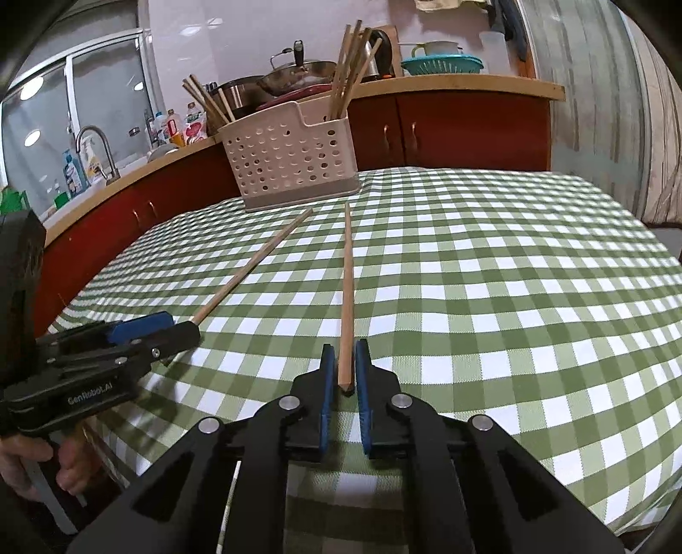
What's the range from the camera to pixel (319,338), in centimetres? 14.3
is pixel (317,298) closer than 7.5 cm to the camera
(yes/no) No.
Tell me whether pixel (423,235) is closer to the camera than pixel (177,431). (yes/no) No.
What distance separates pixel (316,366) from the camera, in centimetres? 13.0
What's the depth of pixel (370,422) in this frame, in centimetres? 7.2
